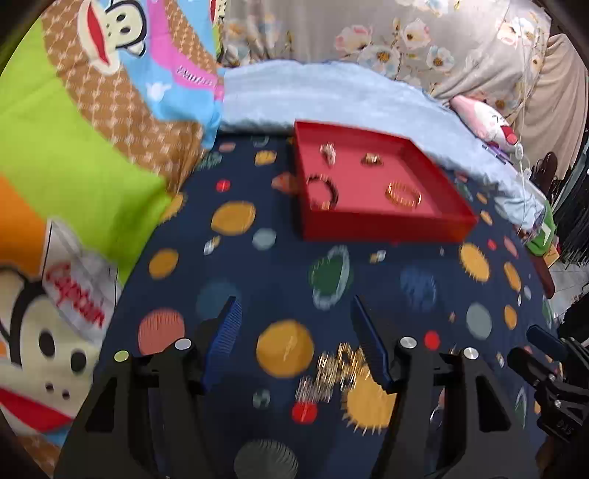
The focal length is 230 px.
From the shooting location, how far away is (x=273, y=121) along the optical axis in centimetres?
37.9

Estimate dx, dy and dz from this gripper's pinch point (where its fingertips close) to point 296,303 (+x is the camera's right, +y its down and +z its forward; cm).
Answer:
(0.2, 2.2, 6.5)

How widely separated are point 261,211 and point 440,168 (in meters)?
0.431

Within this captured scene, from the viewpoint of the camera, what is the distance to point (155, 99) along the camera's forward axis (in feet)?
0.954

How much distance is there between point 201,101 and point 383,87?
2.828 ft

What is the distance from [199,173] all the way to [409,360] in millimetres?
342

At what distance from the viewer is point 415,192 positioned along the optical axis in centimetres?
32.6

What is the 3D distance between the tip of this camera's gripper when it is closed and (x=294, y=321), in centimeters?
6.4

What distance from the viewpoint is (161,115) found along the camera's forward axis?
0.297 m

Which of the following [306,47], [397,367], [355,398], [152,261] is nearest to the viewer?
[397,367]

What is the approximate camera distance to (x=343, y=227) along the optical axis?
22.9cm

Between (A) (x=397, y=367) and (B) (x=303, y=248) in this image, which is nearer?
(A) (x=397, y=367)

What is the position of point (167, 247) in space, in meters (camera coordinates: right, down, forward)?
(-0.138, 0.008, 0.219)

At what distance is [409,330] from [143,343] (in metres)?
0.244

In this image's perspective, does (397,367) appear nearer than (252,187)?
Yes

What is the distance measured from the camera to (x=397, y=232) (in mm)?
240

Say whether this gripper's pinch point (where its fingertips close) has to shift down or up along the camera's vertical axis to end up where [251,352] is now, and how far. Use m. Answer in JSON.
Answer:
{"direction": "down", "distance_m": 0.055}

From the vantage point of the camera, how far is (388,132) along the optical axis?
1.381ft

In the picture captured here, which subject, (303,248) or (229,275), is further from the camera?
(303,248)

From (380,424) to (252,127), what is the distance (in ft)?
1.523

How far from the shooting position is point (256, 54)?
2.752 feet

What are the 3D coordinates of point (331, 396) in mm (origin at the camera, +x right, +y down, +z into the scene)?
(29, 123, 144)

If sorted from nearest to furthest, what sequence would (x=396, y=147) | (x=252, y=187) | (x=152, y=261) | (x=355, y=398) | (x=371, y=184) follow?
1. (x=355, y=398)
2. (x=152, y=261)
3. (x=252, y=187)
4. (x=371, y=184)
5. (x=396, y=147)

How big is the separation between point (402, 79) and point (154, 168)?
1.248m

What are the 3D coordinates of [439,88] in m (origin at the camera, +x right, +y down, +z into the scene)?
(0.788, -0.819, 0.839)

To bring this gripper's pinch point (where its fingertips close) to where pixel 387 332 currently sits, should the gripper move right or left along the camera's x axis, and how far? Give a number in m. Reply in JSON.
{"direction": "right", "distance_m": 0.038}

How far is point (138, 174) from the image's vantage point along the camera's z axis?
0.213 m
